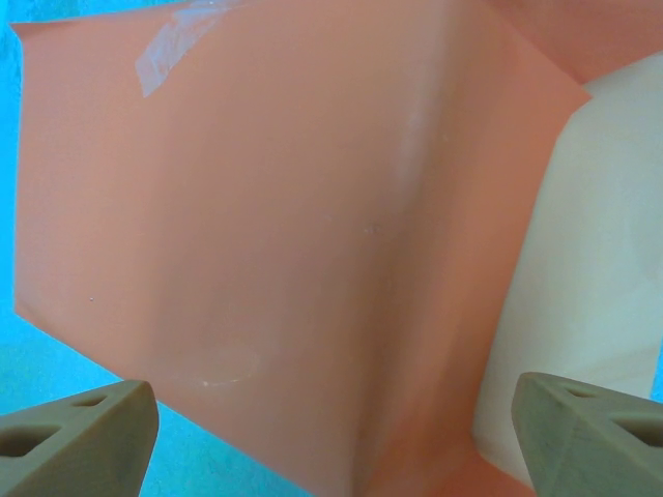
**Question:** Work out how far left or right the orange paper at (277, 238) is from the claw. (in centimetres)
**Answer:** Left 1.6 centimetres.

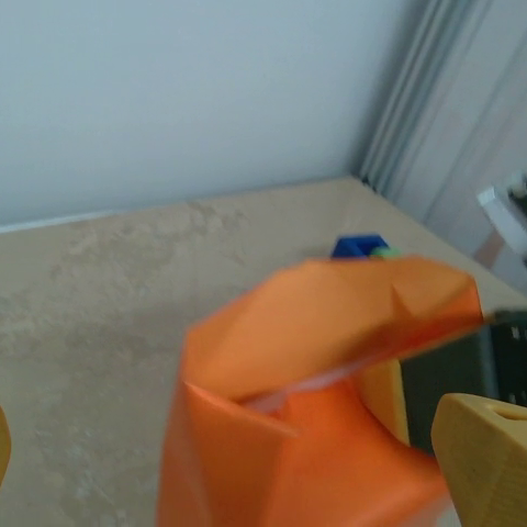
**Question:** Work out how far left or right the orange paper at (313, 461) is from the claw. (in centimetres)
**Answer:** Right 4.1 centimetres.

